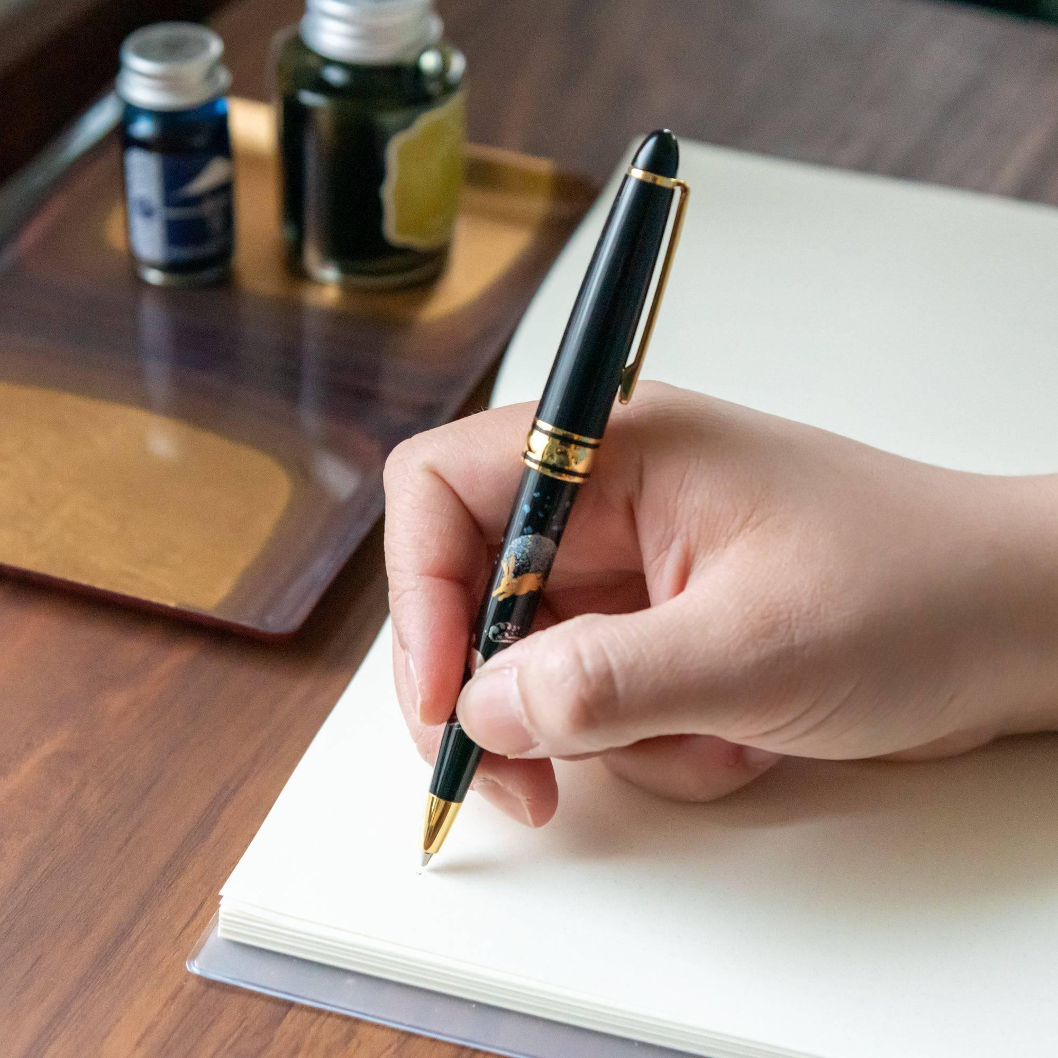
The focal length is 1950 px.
[request] closer to camera: pixel [894, 257] or the black lacquered pen seen at [570, 431]?
[reply] black lacquered pen seen at [570, 431]
[request] So how far away from us is the ink bottle seen at [176, 153] in this picture? I need it in millimetres. No need to be exact.
[reply] 445
[request] Out of the pen barrel seen at [505, 606] and the silver bottle cap seen at [172, 66], which one is the farther away?
[reply] silver bottle cap
[request] Which is the far one, the pen cap seen at [610, 296] or pixel [366, 427]?
[reply] pixel [366, 427]
[request] Guess how far the gold pen clip seen at [663, 275] is from the lens. I need it in millimetres. No need to be exact.
[reply] 336
[request] Pixel [248, 814] and pixel [317, 518]: which one is nearer to the camera?
[reply] pixel [248, 814]
